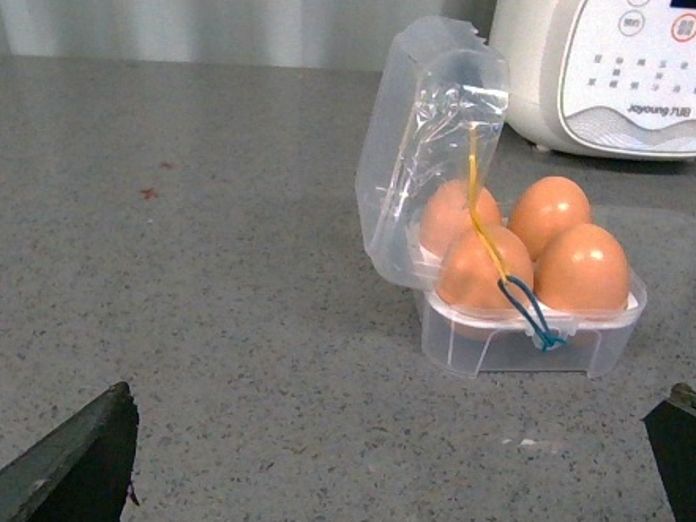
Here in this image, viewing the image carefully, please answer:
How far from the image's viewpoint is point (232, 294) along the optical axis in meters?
0.325

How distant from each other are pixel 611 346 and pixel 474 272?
0.241 feet

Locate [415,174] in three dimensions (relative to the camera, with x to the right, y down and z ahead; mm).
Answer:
(25, -32, 233)

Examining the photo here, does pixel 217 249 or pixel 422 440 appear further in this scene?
pixel 217 249

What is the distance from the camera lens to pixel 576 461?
0.785 feet

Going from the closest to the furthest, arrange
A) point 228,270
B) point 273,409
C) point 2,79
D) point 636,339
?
point 273,409 < point 636,339 < point 228,270 < point 2,79

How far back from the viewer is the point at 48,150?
0.484m

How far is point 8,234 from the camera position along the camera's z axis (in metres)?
0.368

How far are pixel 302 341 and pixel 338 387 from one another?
0.115 ft

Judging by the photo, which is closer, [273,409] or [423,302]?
[273,409]

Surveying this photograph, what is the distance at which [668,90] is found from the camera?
448 mm

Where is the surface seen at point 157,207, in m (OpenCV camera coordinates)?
(-0.125, -0.035, 0.410)

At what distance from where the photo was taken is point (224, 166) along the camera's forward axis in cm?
47.3

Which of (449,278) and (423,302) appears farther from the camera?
(423,302)

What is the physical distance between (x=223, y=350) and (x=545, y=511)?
0.490 ft

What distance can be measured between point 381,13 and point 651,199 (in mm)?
370

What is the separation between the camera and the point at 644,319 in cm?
32.8

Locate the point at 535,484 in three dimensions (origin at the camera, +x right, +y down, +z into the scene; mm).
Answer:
(68, 82, 228)

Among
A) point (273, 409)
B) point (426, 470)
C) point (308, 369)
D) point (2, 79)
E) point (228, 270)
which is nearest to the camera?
point (426, 470)

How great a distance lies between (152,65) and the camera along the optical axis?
0.739m

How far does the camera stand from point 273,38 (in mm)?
707

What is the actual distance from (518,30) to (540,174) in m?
0.112

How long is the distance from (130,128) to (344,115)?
198 mm
